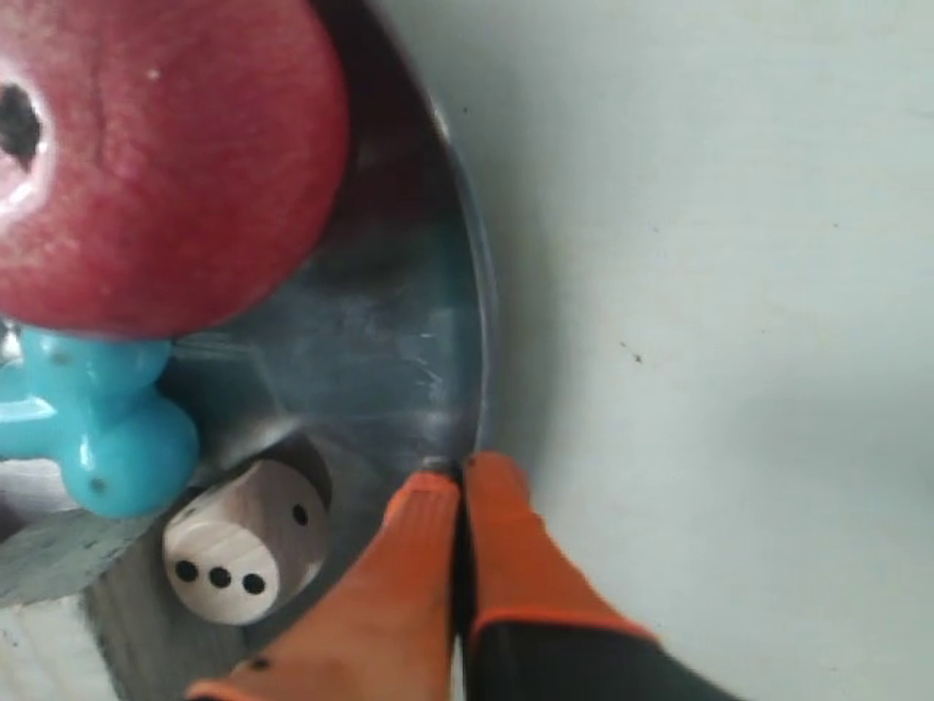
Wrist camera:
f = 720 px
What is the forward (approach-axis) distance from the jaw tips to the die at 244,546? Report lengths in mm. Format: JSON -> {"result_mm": 35}
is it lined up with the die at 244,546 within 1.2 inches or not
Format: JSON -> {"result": false}
